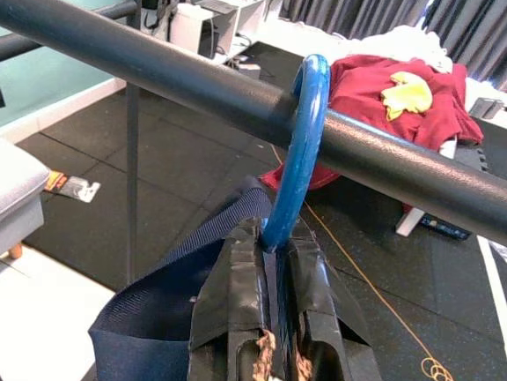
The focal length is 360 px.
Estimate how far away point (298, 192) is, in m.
0.080
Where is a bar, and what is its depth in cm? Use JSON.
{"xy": [466, 197], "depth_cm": 10.9}
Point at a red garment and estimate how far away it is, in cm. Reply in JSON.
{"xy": [359, 77], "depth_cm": 135.4}
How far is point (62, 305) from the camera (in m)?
0.966
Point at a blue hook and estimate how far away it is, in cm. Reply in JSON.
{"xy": [310, 86], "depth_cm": 8.1}
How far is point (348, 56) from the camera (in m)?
1.634
